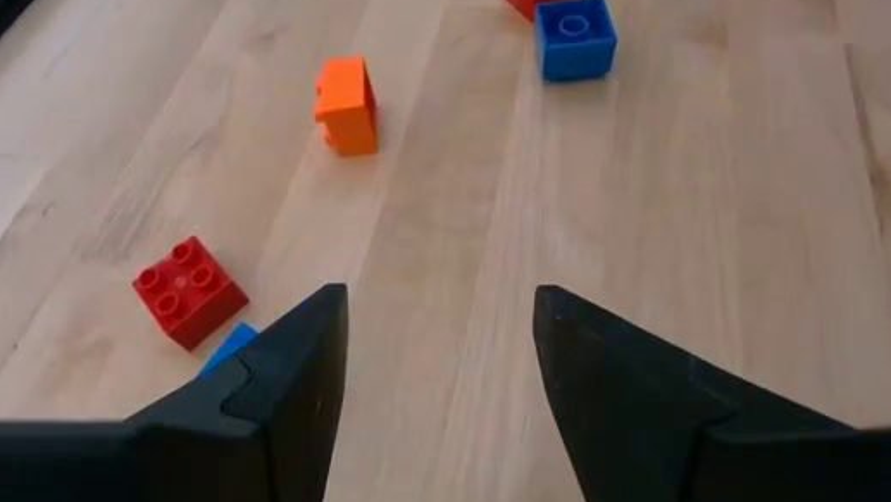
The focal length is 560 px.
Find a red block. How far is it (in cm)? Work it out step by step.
Location: (192, 288)
Endpoints: (161, 261), (218, 329)
Size in the image = √((218 − 161)² + (329 − 261)²) = 89 px
True size ≈ 3.5 cm
Distance from the camera = focal length × true size / size in the image = 560 × 3.5 / 89 = 22.0 cm
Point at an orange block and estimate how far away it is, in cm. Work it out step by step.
Location: (347, 102)
Endpoints: (338, 57), (348, 156)
Size in the image = √((348 − 338)² + (156 − 57)²) = 100 px
True size ≈ 4.7 cm
Distance from the camera = focal length × true size / size in the image = 560 × 4.7 / 100 = 26.3 cm
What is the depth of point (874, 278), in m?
0.193
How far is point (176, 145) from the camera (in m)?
0.289
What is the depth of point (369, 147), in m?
0.260
